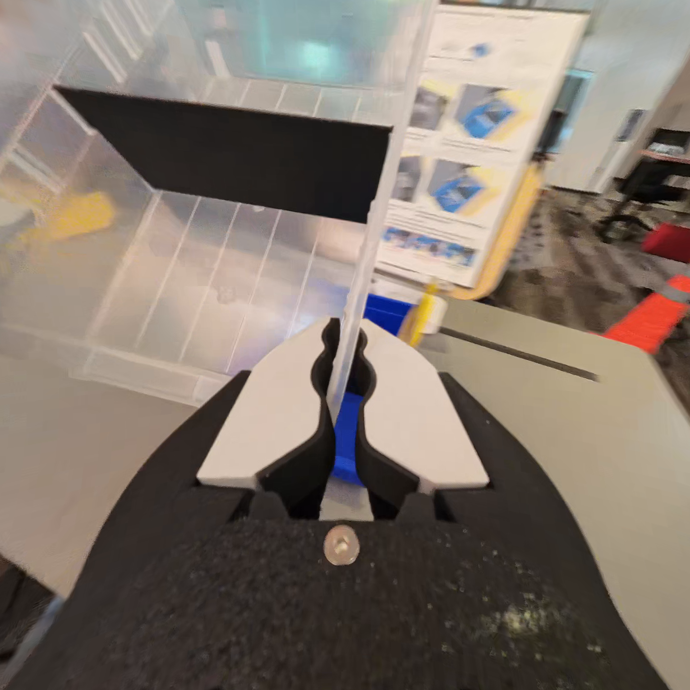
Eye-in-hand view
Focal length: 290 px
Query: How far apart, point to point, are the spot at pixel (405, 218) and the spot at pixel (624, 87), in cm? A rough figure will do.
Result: Estimated: 676cm.
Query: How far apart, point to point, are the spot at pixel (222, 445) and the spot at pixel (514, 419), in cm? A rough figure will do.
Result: Estimated: 50cm.
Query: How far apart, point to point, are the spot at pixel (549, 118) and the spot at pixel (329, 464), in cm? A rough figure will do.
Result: Estimated: 191cm.
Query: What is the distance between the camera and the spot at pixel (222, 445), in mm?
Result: The depth is 70mm.
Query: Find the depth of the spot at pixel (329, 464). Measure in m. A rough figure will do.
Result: Maybe 0.08m.
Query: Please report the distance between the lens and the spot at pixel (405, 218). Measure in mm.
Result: Close to 523mm.
